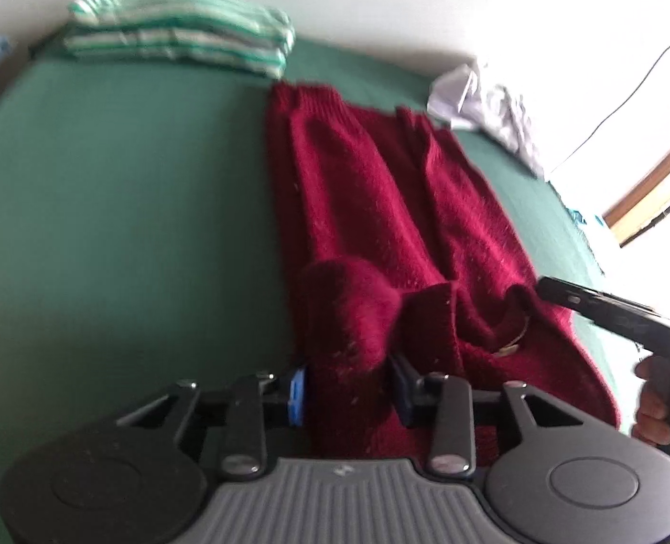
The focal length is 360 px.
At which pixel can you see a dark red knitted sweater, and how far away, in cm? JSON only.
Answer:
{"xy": [383, 196], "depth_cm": 25.0}

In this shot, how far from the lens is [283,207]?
0.229 metres

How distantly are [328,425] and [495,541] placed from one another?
0.095 m

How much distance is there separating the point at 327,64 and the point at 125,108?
0.292m

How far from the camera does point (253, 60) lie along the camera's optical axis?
31.9 cm

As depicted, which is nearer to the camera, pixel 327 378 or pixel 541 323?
pixel 327 378

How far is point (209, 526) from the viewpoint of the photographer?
4.5 centimetres

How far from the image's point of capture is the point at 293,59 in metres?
0.402

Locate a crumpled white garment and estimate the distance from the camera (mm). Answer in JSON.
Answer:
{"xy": [493, 105], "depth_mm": 514}

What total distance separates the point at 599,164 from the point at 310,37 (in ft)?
3.144

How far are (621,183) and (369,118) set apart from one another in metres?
1.211

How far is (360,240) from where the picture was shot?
22.1cm

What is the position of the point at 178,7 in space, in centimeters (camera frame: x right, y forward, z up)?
(-15.5, 25.2, 26.1)

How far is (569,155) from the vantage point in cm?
81.7

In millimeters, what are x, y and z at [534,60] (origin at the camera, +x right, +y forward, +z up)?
(405, 554, 441)

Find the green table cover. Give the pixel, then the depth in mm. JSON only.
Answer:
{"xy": [121, 219], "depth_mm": 184}

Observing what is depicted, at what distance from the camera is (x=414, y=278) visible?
0.213 m

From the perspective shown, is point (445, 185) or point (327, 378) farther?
point (445, 185)

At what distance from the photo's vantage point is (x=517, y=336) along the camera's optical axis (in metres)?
0.216

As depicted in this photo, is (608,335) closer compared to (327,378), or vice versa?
(327,378)
